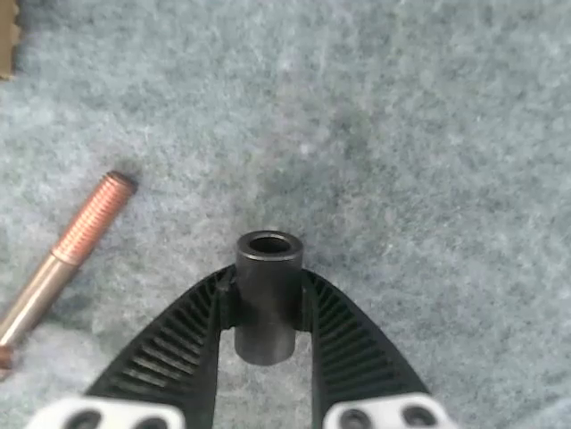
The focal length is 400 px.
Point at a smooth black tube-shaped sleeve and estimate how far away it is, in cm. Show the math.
Location: (268, 255)
Endpoints: (264, 365), (270, 231)
Span in pixels = √((270 - 264)² + (365 - 231)²) = 134 px
Actual span ≈ 3.8 cm
Distance = focal length · actual span / span in pixels = 400 · 3.8 / 134 = 11.3 cm
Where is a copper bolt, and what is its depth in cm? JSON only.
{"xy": [105, 201], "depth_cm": 12.0}
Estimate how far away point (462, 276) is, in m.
0.133
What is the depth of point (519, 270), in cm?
13.4
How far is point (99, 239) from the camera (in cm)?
12.5
